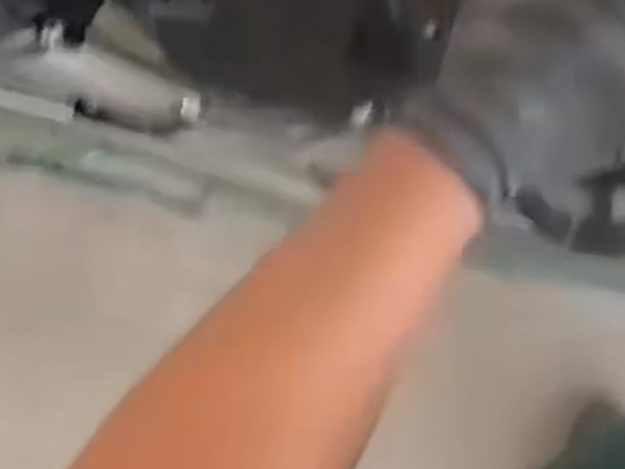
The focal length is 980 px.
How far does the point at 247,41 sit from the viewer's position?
1.699 ft

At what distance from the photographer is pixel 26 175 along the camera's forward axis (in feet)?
5.459

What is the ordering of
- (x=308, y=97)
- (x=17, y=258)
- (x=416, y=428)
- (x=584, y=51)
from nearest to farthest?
(x=584, y=51)
(x=308, y=97)
(x=416, y=428)
(x=17, y=258)

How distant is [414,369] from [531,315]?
0.191m

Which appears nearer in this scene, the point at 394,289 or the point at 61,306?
the point at 394,289

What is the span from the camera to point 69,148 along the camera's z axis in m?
1.600

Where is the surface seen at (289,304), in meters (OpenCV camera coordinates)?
(-0.008, 0.029, 0.412)

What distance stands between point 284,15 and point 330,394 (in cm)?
20.9

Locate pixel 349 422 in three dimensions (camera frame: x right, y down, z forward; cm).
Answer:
(1.7, 8.0, 42.6)

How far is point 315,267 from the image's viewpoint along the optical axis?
0.411 meters

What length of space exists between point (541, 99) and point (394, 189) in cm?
7.2

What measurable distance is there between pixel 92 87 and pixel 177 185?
845 millimetres

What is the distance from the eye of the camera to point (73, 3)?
1.901 feet

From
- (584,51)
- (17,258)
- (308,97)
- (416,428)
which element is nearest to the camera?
(584,51)

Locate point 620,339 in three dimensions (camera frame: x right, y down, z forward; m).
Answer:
(0.458, 0.158, 1.412)

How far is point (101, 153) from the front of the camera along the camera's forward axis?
5.191ft

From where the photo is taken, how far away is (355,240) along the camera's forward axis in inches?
16.18

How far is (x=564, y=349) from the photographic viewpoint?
1.409 m

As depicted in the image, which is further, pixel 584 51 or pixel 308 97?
pixel 308 97

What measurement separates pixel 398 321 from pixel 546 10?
0.145 m

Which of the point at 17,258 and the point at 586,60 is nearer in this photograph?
the point at 586,60

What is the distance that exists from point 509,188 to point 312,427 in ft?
0.426

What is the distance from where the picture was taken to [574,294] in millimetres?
1397
